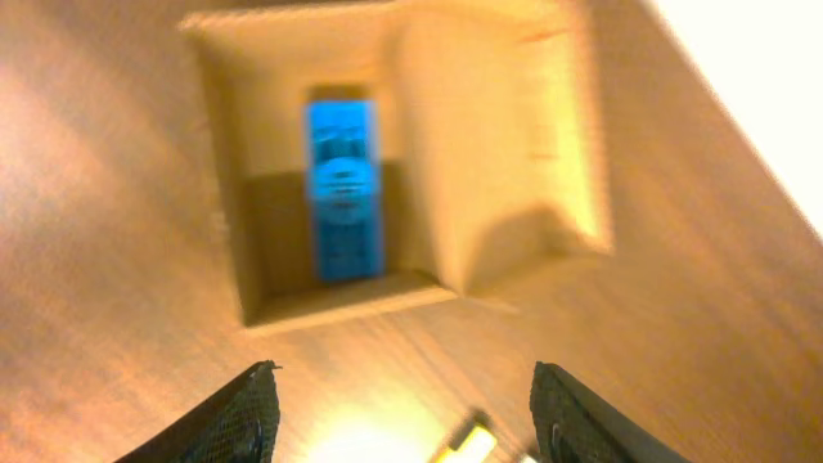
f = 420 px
If I'm looking through this camera, how far away is the container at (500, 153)?
About 13.2in from the camera.
Give the horizontal offset in the image from the fingertips to the container.
Maybe 2.9in right.
Tell me how much farther the gripper must advance to line up with the blue case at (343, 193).
The blue case is 10.2in ahead.
Verify: TCP axis passes within 1.3in of the blue case. (Y/N)
N
